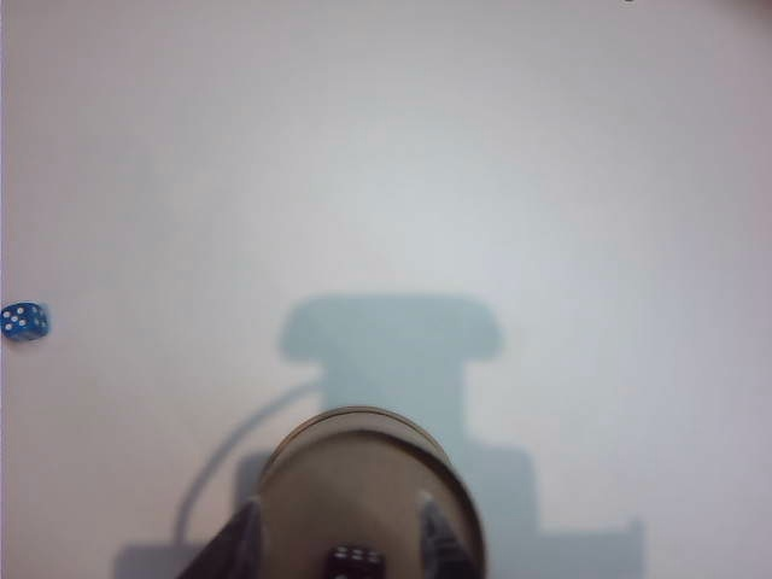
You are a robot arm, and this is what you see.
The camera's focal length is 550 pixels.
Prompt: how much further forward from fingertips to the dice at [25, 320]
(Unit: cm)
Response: 10.2 centimetres in the pointing direction.

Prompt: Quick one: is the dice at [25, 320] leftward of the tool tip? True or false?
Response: True

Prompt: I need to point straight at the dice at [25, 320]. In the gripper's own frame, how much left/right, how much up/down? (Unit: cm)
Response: Go 12.9 centimetres left and 3.5 centimetres down.

